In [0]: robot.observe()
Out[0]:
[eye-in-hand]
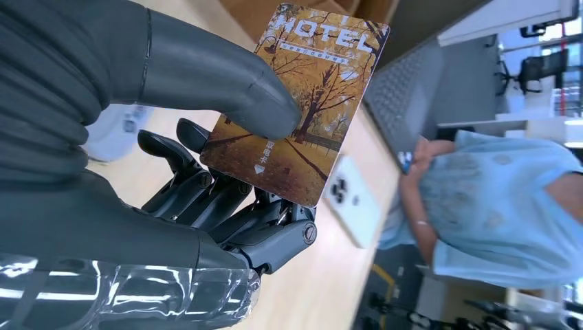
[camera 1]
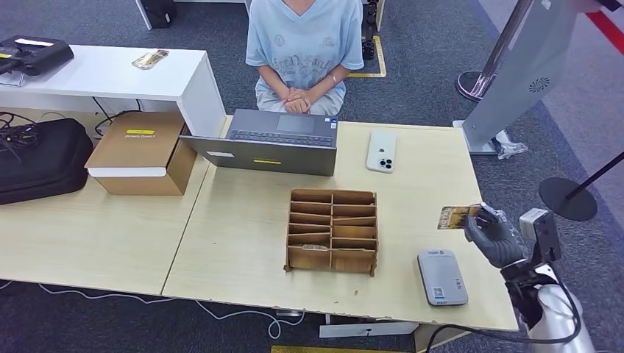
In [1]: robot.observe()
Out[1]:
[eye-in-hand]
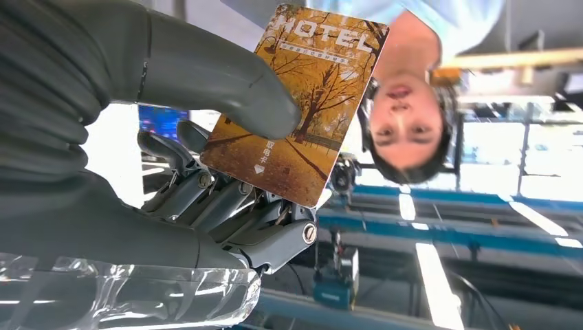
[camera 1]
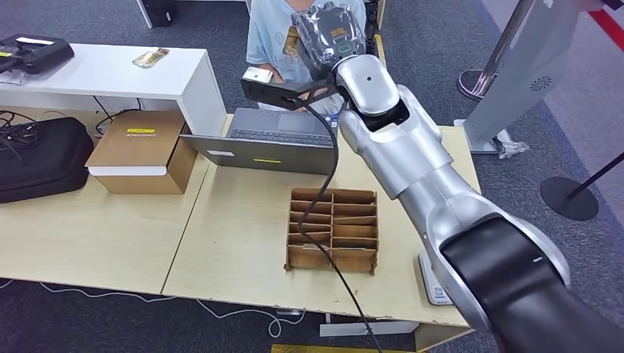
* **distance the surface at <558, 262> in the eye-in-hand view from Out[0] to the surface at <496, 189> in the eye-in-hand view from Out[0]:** 19.7 centimeters
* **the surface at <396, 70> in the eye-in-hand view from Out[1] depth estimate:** 63.3 centimeters
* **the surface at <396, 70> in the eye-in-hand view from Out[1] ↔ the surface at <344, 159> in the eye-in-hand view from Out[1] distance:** 136.8 centimeters
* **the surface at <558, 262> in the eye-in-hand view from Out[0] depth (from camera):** 62.6 centimeters
